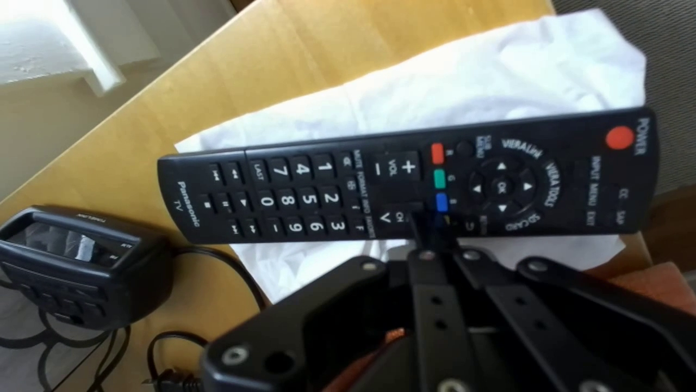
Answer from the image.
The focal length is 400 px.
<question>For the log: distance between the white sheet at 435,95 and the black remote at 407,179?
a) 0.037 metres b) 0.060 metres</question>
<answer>a</answer>
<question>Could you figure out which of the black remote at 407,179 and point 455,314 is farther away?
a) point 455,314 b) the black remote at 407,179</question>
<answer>b</answer>
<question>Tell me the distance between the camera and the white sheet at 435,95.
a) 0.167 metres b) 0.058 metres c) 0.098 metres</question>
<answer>a</answer>
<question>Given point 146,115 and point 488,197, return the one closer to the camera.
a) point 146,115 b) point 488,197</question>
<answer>b</answer>
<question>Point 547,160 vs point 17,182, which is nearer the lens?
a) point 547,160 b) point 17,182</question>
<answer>a</answer>
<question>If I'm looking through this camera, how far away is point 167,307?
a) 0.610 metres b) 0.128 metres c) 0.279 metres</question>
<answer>c</answer>
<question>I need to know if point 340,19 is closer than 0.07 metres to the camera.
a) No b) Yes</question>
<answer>a</answer>
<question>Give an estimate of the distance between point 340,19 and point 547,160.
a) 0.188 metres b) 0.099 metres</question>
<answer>b</answer>
